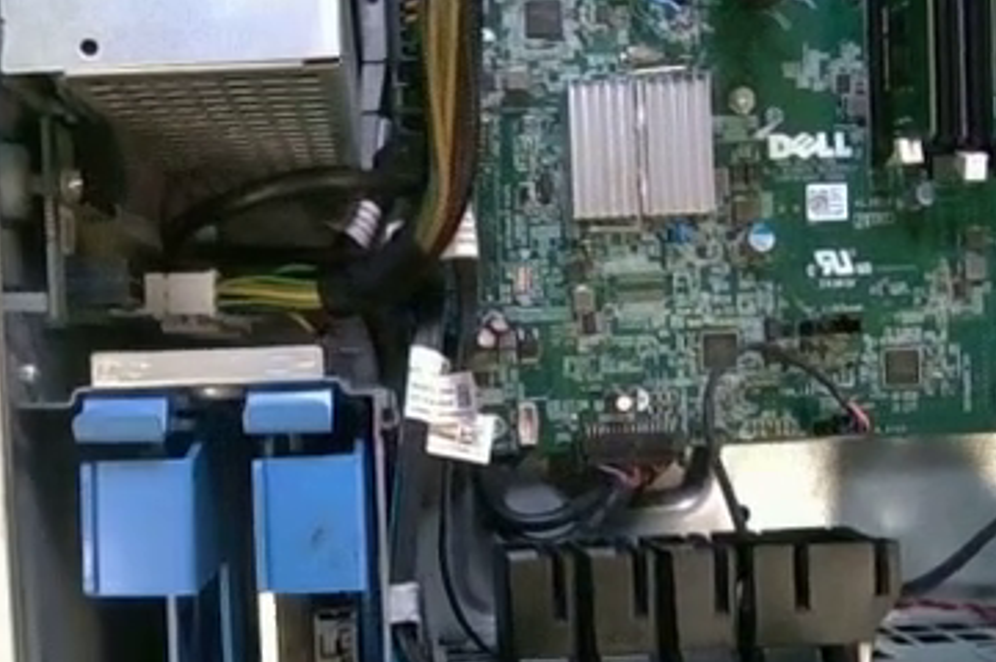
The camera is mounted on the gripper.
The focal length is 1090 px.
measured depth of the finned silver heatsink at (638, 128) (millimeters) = 334
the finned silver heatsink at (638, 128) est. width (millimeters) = 43
